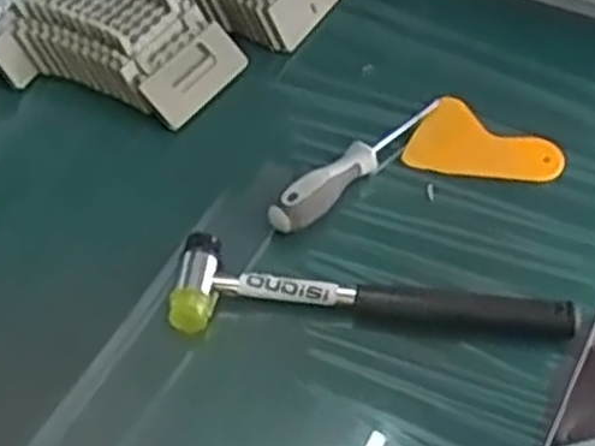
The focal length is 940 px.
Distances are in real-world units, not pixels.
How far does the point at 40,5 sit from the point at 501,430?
0.781 meters

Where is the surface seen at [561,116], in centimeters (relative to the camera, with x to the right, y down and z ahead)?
(22.1, -8.9, 78.7)

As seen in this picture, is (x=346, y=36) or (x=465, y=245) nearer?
(x=346, y=36)

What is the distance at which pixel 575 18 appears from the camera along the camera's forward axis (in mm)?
741

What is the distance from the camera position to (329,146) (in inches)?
37.46

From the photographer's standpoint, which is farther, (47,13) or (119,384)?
(119,384)

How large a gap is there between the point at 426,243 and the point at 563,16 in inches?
13.77

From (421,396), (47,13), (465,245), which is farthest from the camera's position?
(421,396)

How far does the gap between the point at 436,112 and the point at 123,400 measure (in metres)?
0.561

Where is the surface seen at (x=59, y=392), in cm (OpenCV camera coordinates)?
(-27.8, 19.8, 109.6)

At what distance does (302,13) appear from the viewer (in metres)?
0.722

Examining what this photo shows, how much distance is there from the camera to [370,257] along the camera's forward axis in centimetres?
105.5

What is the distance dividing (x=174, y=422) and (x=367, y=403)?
0.924 ft

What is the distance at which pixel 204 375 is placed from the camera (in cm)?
107.8

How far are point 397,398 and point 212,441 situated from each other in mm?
257

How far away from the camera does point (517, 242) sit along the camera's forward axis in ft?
3.256

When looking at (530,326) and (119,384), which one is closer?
(530,326)

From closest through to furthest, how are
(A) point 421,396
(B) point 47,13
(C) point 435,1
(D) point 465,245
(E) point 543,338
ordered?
(E) point 543,338
(B) point 47,13
(C) point 435,1
(D) point 465,245
(A) point 421,396

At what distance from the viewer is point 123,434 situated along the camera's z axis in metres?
1.059

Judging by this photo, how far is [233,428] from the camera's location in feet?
3.567

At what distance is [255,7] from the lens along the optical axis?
702 mm

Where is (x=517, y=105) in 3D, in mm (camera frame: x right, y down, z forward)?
(186, -100, 798)

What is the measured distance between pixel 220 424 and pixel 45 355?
217 mm
